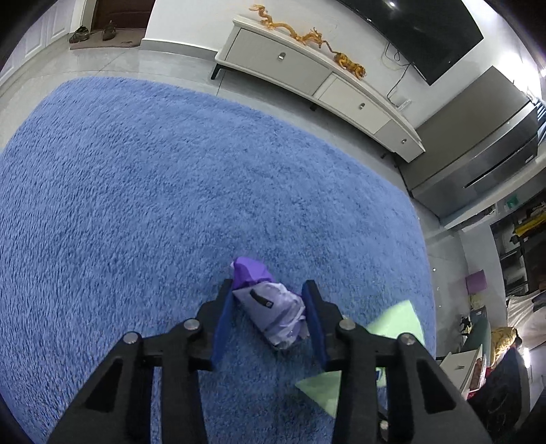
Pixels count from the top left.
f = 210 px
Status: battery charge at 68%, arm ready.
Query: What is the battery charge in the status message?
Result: 68%
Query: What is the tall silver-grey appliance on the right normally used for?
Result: Keeping food cold
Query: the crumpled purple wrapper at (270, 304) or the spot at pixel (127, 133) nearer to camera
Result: crumpled purple wrapper at (270, 304)
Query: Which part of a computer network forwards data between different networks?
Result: A router
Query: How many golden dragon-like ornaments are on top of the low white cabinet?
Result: One
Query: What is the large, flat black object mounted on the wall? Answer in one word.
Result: Television
